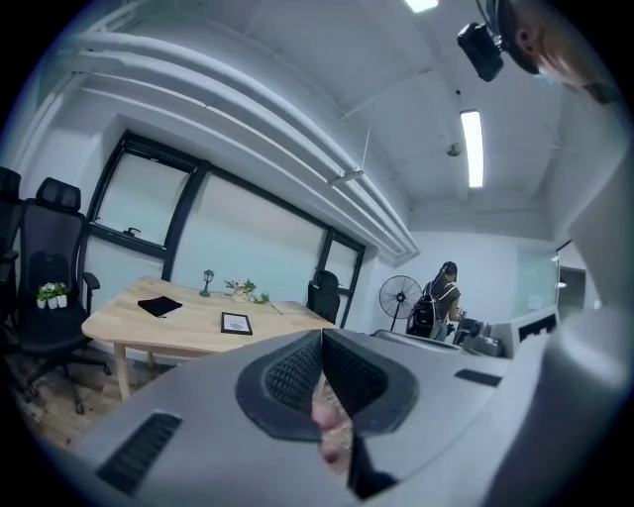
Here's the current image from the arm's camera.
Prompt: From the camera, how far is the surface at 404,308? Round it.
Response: 2.29 m.

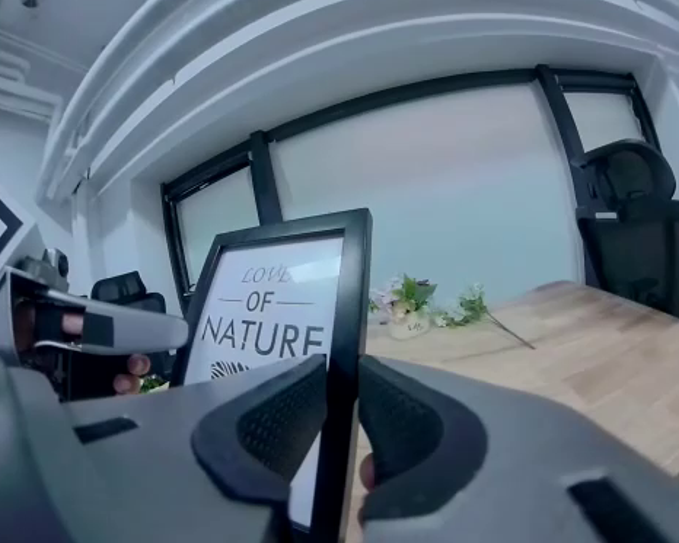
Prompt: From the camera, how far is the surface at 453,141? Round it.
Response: 0.90 m.

